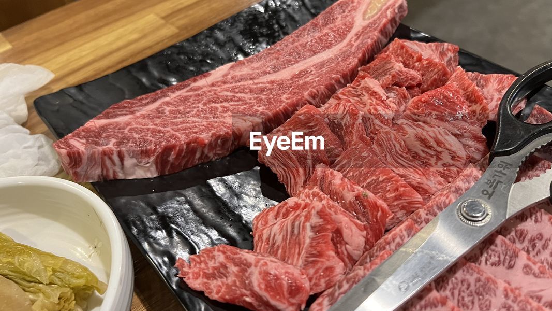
The estimated length of the raw beef slice at pixel (234, 95) is 0.209 m.
From where the picture was taken, the raw beef slice at pixel (234, 95) is about 0.398 m away.
